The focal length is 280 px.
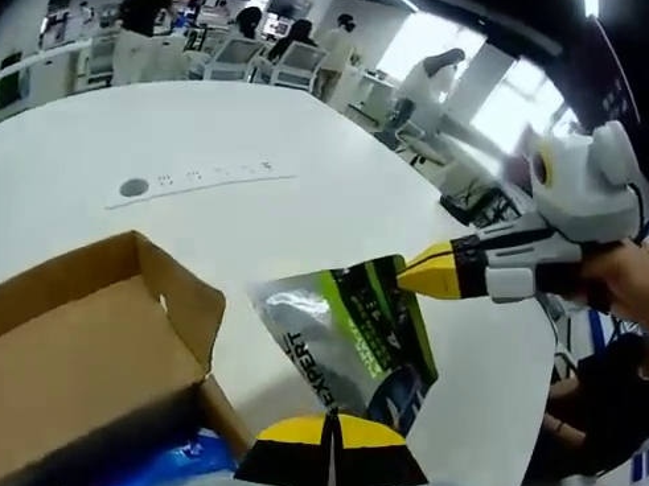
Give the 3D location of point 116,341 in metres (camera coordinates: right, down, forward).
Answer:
(-0.125, 0.052, 0.124)

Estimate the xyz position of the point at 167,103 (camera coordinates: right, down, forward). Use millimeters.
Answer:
(-360, -337, 513)

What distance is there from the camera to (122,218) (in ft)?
0.842

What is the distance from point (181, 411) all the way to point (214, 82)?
2.977 feet

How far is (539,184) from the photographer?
0.146 meters

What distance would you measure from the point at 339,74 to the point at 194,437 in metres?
3.520

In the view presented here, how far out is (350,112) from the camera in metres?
4.035

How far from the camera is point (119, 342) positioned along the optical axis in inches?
4.85

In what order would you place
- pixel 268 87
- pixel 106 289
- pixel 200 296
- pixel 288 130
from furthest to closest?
pixel 268 87, pixel 288 130, pixel 106 289, pixel 200 296

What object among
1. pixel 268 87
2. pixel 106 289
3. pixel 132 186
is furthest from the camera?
pixel 268 87

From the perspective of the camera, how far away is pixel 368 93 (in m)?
3.939

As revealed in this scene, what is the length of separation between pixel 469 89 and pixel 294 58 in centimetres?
281.2

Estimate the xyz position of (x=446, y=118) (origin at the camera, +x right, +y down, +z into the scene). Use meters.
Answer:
(1.783, -1.952, 3.634)

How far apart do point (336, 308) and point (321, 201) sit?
281mm

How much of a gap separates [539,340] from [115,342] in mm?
659

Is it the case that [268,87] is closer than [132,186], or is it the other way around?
[132,186]

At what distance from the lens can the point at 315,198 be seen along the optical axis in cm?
42.2

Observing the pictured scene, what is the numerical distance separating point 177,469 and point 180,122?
0.554m

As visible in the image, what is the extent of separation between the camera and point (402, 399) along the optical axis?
168 millimetres

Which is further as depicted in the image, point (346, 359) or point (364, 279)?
point (364, 279)

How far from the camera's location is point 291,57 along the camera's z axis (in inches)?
86.29

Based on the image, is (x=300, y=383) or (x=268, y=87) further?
(x=268, y=87)

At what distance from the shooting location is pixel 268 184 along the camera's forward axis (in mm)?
403
